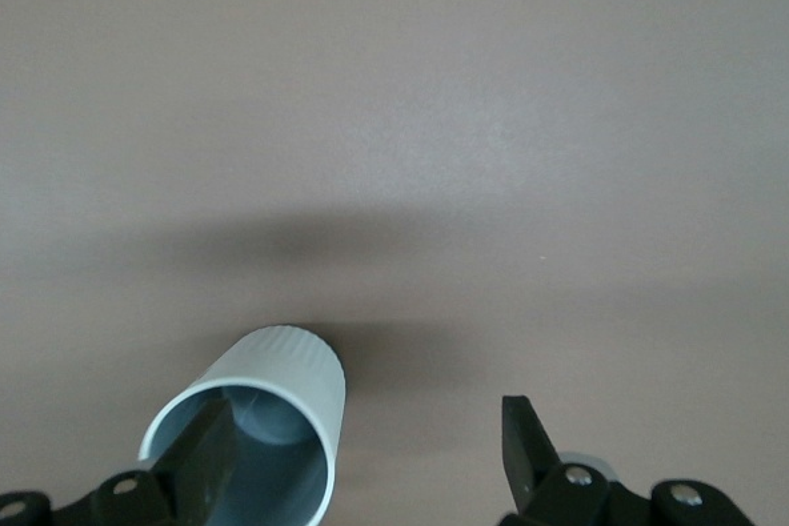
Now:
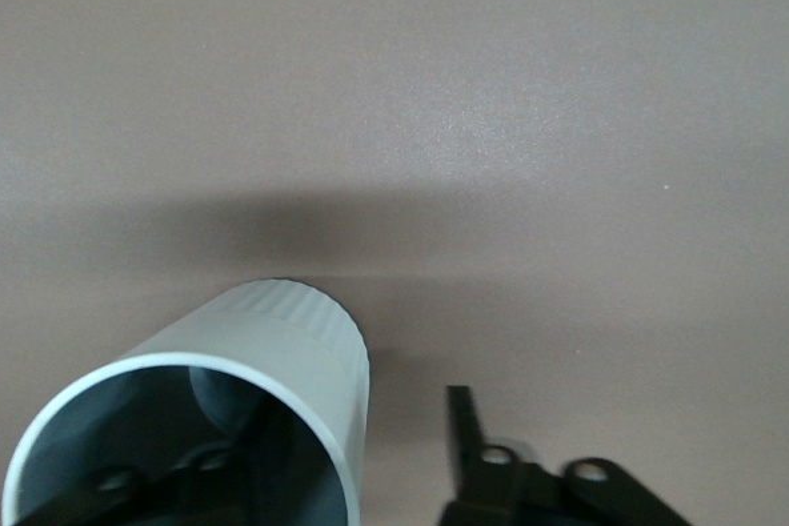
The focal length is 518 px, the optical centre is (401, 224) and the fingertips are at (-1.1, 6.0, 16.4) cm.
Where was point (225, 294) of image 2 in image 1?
[248, 339]
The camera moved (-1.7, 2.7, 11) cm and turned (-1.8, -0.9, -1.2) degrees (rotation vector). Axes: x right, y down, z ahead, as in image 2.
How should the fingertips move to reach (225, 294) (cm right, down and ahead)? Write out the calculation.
Match in image 1: (248, 339)
Lens distortion: small, but the parallax is too slight for a reliable depth
Depth ≈ 19.9 cm
Right of the camera = (x − centre x) × depth ÷ focal length = (225 − 401) × 19.9 ÷ 518 = -6.8 cm
Down from the camera = (y − centre y) × depth ÷ focal length = (294 − 224) × 19.9 ÷ 518 = 2.7 cm
From the fingertips = (right, down, depth) − fingertips = (-6.8, 2.7, 19.9) − (-1.1, 6.0, 16.4) = (-5.7, -3.3, 3.5) cm
Is that point where the fingertips would close? no
